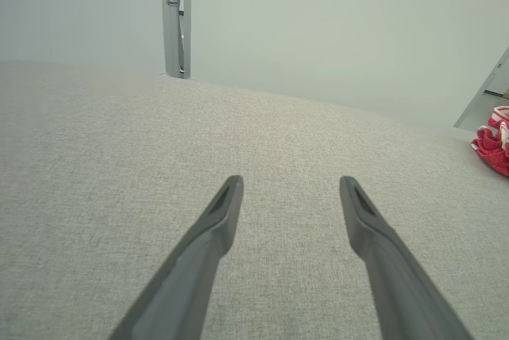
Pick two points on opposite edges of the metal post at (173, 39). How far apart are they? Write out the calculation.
Real size ~ 6.4 cm
Endpoints: (163, 39), (190, 39)
Apparent size = 190 - 163 = 27 px
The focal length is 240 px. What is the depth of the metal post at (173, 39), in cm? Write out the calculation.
Depth = focal length * real size / apparent size = 240 * 6.4 / 27 = 56.9 cm
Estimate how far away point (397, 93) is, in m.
0.736
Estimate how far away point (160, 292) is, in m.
0.060
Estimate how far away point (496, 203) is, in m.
0.296
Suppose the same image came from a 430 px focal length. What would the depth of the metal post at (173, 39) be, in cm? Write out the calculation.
Depth = focal length * real size / apparent size = 430 * 6.4 / 27 = 101.9 cm
